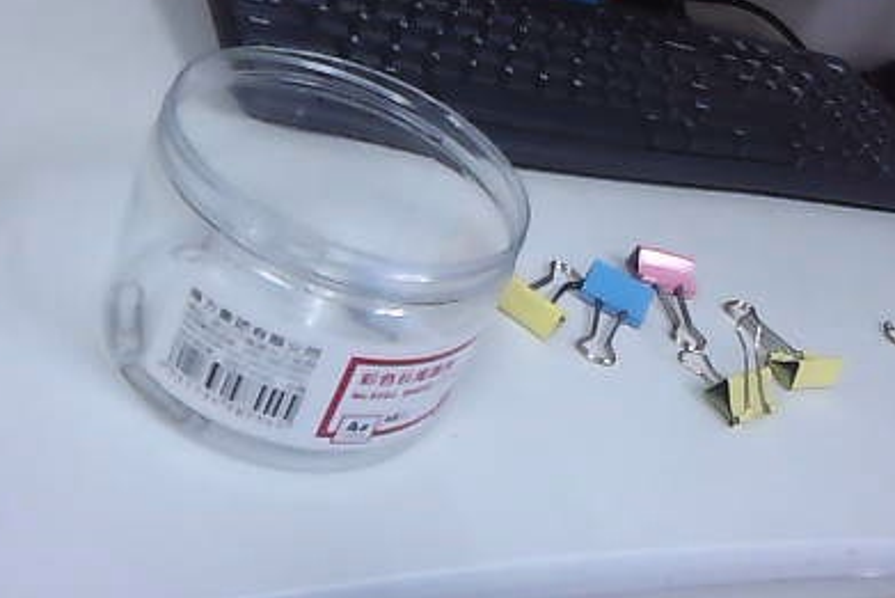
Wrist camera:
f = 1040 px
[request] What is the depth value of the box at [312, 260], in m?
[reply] About 0.224 metres.
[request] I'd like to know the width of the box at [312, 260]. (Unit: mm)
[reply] Around 89 millimetres across.
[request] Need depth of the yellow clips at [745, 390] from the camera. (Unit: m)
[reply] Depth: 0.362 metres.
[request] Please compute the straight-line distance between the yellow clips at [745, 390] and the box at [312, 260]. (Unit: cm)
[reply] It's about 19.6 centimetres.
